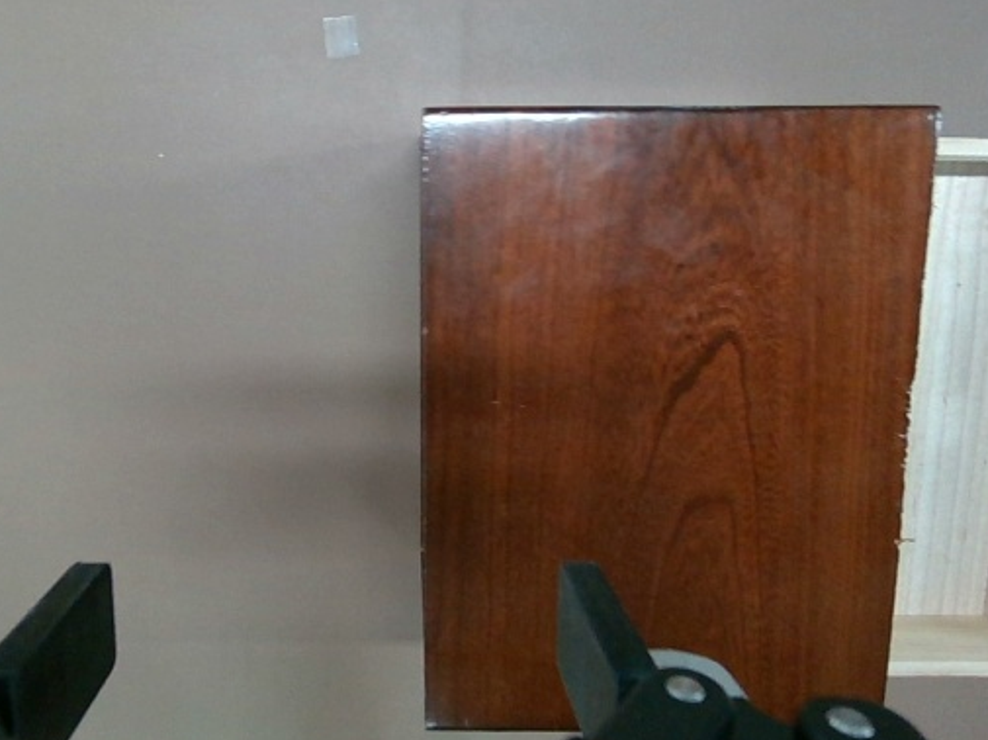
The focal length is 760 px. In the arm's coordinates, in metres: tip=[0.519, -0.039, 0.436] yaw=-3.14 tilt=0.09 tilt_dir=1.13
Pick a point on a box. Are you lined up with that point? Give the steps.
Box: pixel (672, 412)
Going straight down, the gripper lands at: (393, 287)
Offset right in the picture ≈ 0.150 m
Offset up in the picture ≈ -0.037 m
Picture right, in the arm's axes = (cos(yaw), sin(yaw)) = (cos(-3.14), sin(-3.14)) = (-1.000, -0.002)
Picture up, in the arm's axes = (-sin(yaw), cos(yaw)) = (0.002, -1.000)
Move = offset right × picture right + offset up × picture up = 0.150 × (-1.000, -0.002) + (-0.037) × (0.002, -1.000) = (-0.150, 0.037) m
Target = tip + move = (0.519, -0.039) + (-0.150, 0.037) = (0.369, -0.002) m
Length of the move = √((-0.150)² + 0.037²) = 0.154 m
Lined up (within 0.02 m)? 0.154 ≥ 0.02, so no
